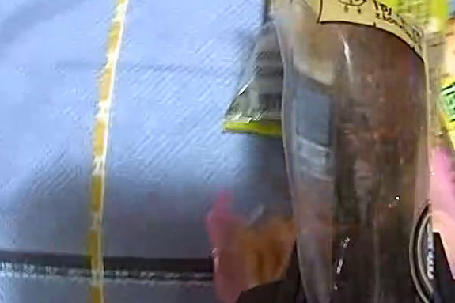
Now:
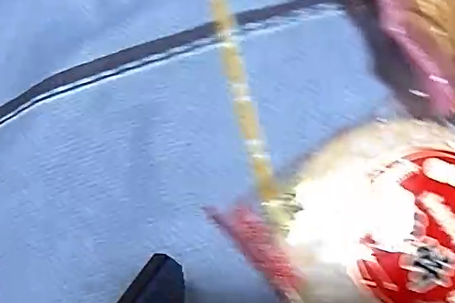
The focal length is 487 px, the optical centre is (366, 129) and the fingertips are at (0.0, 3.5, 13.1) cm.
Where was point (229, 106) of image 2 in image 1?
out of view
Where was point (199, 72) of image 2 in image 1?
[65, 302]
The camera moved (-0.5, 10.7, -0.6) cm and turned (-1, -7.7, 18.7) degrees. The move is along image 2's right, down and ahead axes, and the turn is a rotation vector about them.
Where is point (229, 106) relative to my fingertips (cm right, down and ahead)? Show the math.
In image 1: out of view, so can't triangulate
Estimated depth ≈ 15.8 cm
Right of the camera ≈ -4.6 cm
Down from the camera ≈ -0.8 cm
Offset = (right, down, depth) - fingertips = (-4.6, -0.8, 15.8) - (0.0, 3.5, 13.1) = (-4.6, -4.3, 2.7) cm
If I closed now, would that point be between the fingertips? no
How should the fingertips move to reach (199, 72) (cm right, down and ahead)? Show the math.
In image 1: (65, 302)
Lens distortion: too large to triangulate
Estimated depth ≈ 16.1 cm
Right of the camera ≈ -5.8 cm
Down from the camera ≈ -2.0 cm
Offset = (right, down, depth) - fingertips = (-5.8, -2.0, 16.1) - (0.0, 3.5, 13.1) = (-5.8, -5.5, 3.0) cm
If I closed now, would that point be between the fingertips? no
